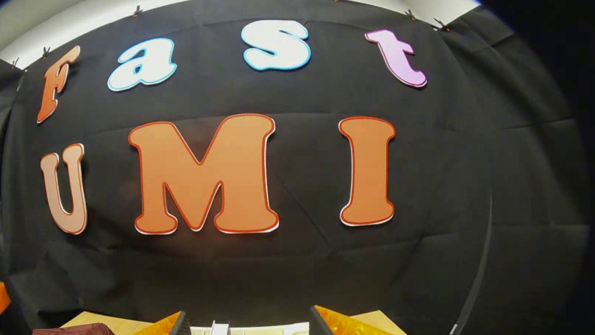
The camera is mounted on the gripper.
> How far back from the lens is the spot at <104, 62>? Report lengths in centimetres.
I'd estimate 47.5 centimetres.
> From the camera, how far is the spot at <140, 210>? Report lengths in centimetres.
It's roughly 49.2 centimetres from the lens.
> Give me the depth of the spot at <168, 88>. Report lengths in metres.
Its depth is about 0.522 metres.
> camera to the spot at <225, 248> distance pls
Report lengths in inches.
It's about 20.8 inches away.
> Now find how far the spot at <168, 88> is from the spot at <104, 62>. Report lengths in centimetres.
I'd say 28.0 centimetres.
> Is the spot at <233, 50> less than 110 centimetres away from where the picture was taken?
yes
